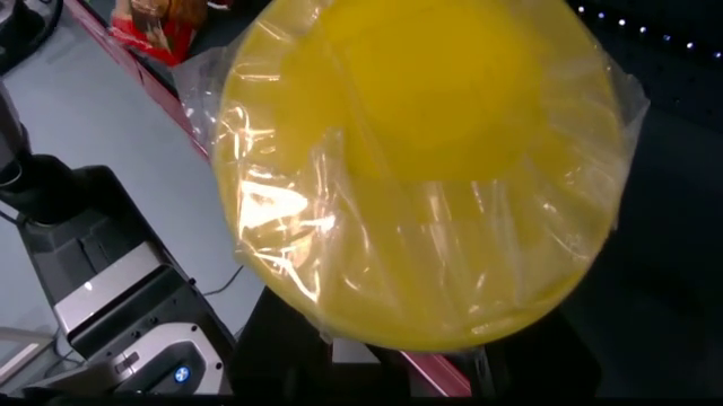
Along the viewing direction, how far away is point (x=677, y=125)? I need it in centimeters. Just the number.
32.0
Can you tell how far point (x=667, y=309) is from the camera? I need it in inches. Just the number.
10.0
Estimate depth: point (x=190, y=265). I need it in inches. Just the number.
52.6
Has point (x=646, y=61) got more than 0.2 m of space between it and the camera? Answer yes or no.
Yes.
